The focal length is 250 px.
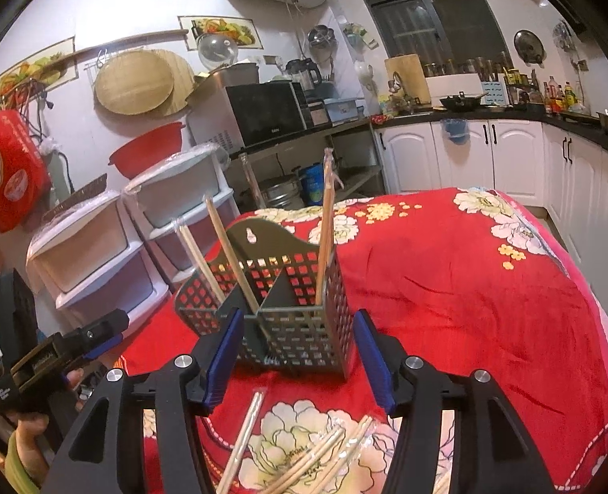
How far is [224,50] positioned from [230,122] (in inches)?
25.14

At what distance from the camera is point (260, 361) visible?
0.853ft

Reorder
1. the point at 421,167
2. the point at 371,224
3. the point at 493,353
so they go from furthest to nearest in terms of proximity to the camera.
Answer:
the point at 421,167 → the point at 371,224 → the point at 493,353

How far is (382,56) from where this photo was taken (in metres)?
1.605

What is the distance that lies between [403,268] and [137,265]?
2.309ft

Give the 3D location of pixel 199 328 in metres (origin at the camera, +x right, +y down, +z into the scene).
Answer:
(-0.121, 0.093, 0.254)

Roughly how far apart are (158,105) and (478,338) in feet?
4.019

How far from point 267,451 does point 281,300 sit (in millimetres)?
155

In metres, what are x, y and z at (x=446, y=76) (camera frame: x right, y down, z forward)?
(1.192, -1.418, 1.406)

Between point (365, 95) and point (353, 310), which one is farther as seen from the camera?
point (365, 95)

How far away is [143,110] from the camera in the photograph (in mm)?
739

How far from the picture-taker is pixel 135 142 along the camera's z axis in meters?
0.557

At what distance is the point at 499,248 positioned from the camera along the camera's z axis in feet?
0.960

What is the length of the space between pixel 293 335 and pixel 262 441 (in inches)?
4.50

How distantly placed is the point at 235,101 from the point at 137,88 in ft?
1.585

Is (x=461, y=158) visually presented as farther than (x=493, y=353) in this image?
Yes

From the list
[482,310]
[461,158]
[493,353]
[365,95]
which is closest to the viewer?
[493,353]

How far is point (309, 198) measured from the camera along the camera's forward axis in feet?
3.781

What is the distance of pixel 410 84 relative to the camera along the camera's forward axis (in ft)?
5.250

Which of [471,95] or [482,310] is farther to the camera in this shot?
[471,95]

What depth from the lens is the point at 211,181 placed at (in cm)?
77.7

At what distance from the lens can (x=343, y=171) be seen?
67.36 inches

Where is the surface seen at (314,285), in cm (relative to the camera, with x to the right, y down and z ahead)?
(1.2, 4.2, 26.4)
